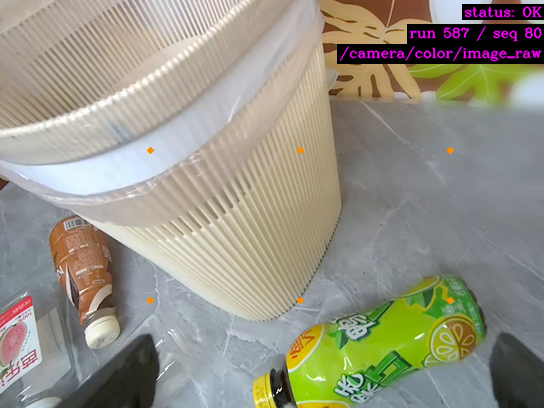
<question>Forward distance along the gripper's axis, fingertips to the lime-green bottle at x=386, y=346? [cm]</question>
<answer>About 12.1 cm.</answer>
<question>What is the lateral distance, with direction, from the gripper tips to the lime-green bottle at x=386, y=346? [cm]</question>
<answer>Looks like 5.4 cm right.</answer>
